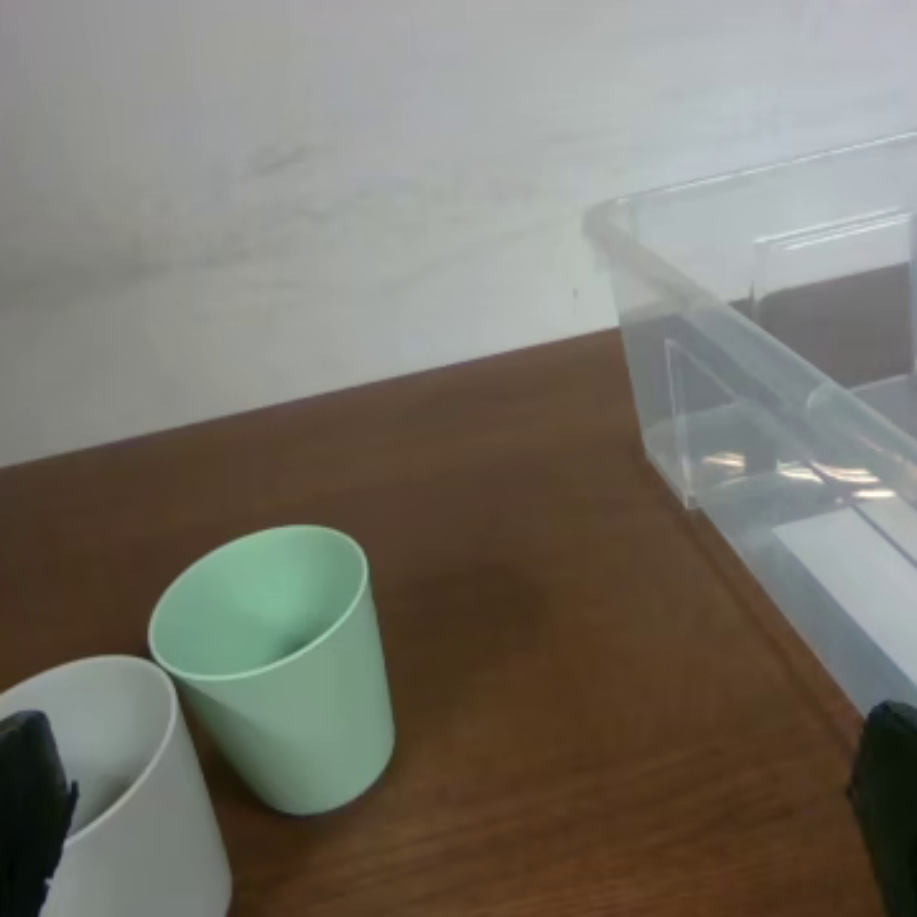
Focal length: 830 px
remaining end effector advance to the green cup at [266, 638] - 192 mm.
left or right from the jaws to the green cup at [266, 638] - Left.
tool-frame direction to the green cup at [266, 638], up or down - Down.
